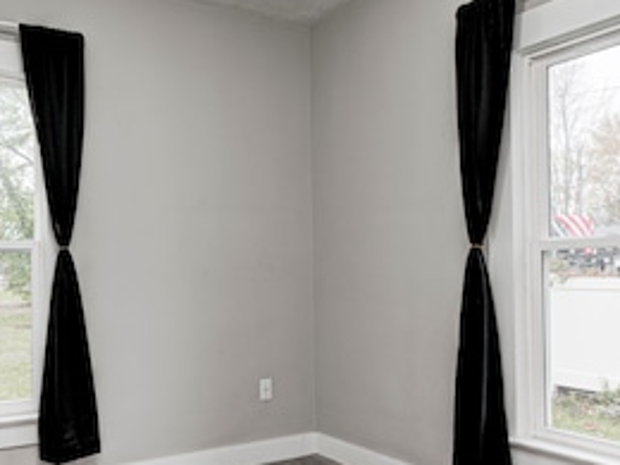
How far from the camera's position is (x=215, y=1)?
400 centimetres

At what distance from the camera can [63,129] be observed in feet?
10.9

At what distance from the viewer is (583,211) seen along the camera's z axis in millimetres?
3092

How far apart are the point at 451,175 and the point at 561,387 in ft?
3.59

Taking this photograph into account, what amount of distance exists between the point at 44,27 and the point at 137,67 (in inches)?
21.8

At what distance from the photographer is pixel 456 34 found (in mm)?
3427

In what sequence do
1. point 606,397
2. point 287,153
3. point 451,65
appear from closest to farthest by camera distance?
point 606,397
point 451,65
point 287,153

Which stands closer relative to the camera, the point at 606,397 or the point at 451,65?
the point at 606,397

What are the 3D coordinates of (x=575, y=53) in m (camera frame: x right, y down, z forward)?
(1.08, -0.74, 3.12)

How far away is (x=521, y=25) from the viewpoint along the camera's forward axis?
323 cm

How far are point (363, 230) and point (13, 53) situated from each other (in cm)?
213

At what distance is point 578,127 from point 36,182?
99.3 inches

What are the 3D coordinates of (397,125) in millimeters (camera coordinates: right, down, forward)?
(432, -563, 3790)

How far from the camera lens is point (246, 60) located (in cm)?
416

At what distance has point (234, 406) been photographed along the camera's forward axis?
3.98 m

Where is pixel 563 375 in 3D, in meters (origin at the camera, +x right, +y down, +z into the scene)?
(1.07, 0.63, 3.14)

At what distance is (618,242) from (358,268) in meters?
1.45

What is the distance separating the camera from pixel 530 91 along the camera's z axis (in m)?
3.26

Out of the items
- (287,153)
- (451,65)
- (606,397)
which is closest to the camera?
(606,397)

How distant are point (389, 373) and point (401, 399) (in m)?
0.16

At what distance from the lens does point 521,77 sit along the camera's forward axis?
10.7 feet

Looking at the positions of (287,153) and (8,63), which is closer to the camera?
(8,63)

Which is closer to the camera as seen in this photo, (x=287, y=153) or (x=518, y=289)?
(x=518, y=289)
